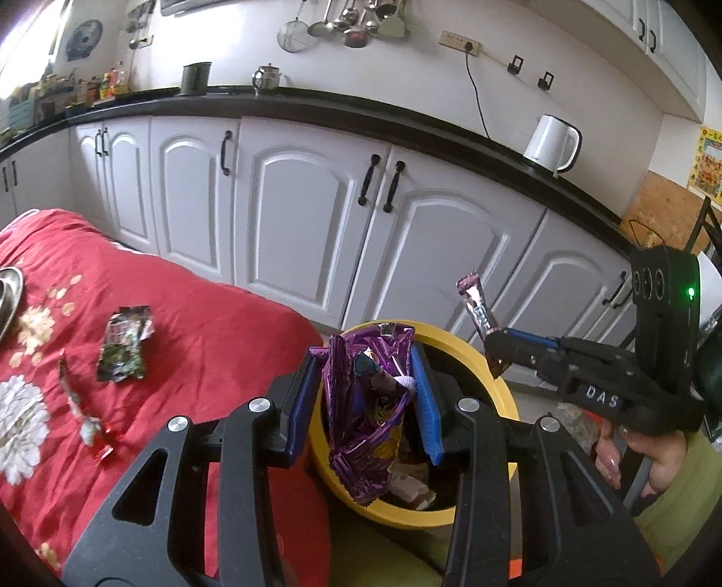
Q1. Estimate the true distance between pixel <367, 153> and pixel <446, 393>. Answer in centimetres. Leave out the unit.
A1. 58.6

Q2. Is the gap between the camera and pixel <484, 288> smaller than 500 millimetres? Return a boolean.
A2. False

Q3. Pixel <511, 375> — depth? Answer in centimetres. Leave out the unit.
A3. 86.9

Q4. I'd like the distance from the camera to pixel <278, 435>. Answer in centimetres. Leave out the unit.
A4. 7.0

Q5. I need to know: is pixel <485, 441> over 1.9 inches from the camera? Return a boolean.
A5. True

